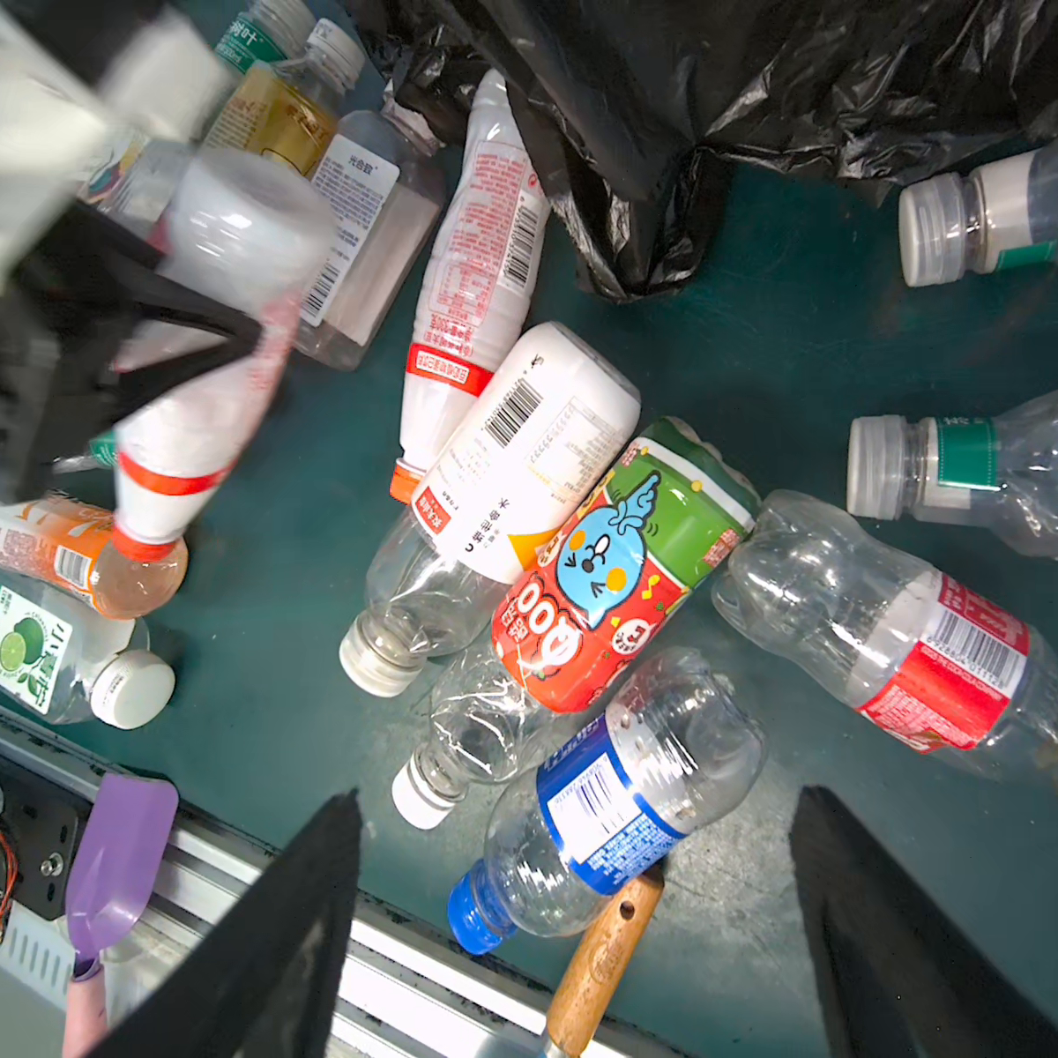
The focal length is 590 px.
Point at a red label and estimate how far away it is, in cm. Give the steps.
Position in the image: (946, 696)
Edges: (910, 745), (998, 606)
Size in the image = √((998 - 910)² + (745 - 606)²) = 165 px
True size ≈ 5.6 cm
Distance from the camera = focal length · true size / size in the image = 590 · 5.6 / 165 = 20.0 cm
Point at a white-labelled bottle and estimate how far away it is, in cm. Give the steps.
Position in the image: (917, 651)
Edges: (914, 749), (1000, 608)
Size in the image = √((1000 - 914)² + (749 - 608)²) = 165 px
True size ≈ 5.6 cm
Distance from the camera = focal length · true size / size in the image = 590 · 5.6 / 165 = 20.0 cm
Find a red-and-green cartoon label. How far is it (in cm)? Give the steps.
Position in the image: (664, 519)
Edges: (516, 678), (718, 456)
Size in the image = √((718 - 516)² + (678 - 456)²) = 300 px
True size ≈ 12.0 cm
Distance from the camera = focal length · true size / size in the image = 590 · 12.0 / 300 = 23.6 cm
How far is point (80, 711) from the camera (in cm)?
36.0
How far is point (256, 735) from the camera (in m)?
0.36
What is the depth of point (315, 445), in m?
0.37
